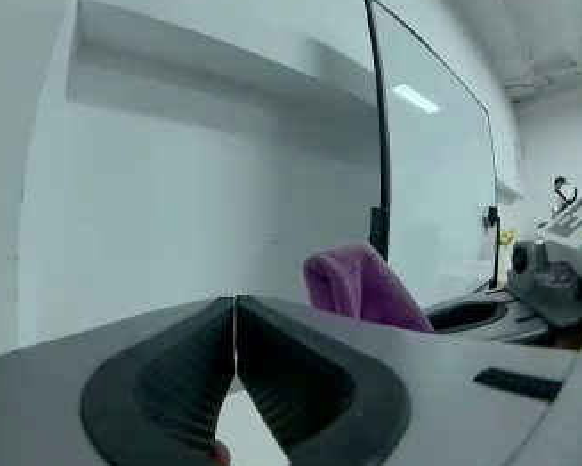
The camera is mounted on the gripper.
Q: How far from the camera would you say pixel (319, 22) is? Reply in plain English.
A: Pixel (319, 22) appears at a camera distance of 24.9 inches.
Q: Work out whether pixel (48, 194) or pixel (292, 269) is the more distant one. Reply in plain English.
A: Measured from the camera, the farther of pixel (48, 194) and pixel (292, 269) is pixel (292, 269).
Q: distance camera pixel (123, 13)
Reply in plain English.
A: From the look of it, pixel (123, 13) is 12.5 inches from the camera.
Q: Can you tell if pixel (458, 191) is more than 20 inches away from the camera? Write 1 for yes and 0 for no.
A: 1
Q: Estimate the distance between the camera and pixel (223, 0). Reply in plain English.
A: The depth at pixel (223, 0) is 17.0 inches.
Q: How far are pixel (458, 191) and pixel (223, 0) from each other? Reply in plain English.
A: The straight-line distance between pixel (458, 191) and pixel (223, 0) is 36.9 inches.
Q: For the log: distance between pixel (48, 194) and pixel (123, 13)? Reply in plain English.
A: The real-world distance between pixel (48, 194) and pixel (123, 13) is approximately 15.4 inches.
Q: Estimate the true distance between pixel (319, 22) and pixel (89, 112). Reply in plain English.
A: From pixel (319, 22) to pixel (89, 112) it is 26.4 inches.
